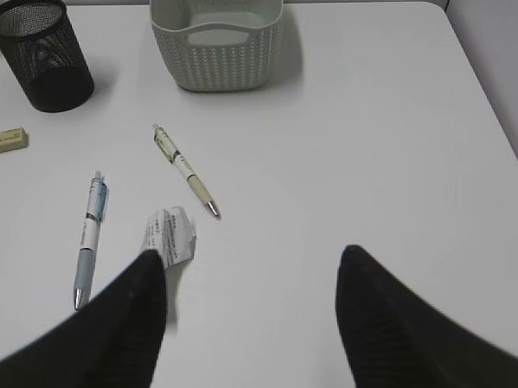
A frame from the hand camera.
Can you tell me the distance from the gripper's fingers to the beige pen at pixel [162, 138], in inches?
14.3
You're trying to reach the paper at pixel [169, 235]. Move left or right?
left
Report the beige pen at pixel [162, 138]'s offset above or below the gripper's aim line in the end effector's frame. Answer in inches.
2.5 down
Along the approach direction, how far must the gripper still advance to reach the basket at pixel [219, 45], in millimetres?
369
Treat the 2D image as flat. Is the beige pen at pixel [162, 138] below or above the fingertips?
above
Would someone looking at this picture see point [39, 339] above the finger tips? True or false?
false
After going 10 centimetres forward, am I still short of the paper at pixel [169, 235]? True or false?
true
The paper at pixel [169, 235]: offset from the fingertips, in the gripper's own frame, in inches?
2.6 left / 4.3 down / 8.4 forward
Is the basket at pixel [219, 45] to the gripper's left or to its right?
left
